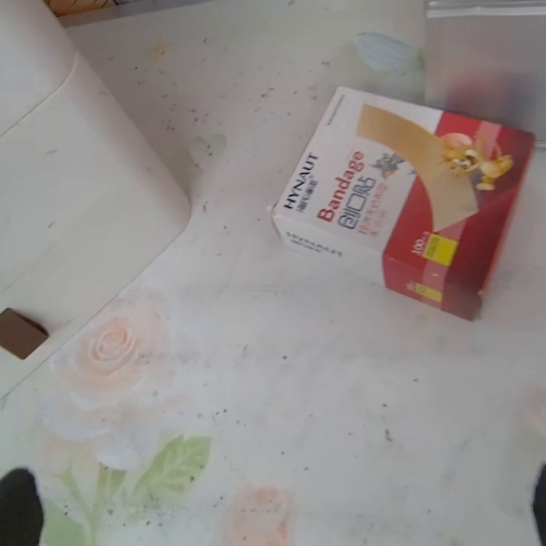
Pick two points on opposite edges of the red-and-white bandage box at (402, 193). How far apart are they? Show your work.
True size ≈ 12.9 cm
Edges: (300, 158), (506, 229)
Size in the image = √((506 - 300)² + (229 - 158)²) = 218 px
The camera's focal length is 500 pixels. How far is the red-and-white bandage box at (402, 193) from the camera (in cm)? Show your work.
Distance from the camera = focal length · true size / size in the image = 500 · 12.9 / 218 = 29.6 cm
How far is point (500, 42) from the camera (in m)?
0.274
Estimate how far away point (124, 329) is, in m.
0.348
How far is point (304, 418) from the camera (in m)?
0.296
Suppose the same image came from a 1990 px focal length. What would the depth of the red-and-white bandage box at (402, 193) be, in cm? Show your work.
Distance from the camera = focal length · true size / size in the image = 1990 · 12.9 / 218 = 117.8 cm
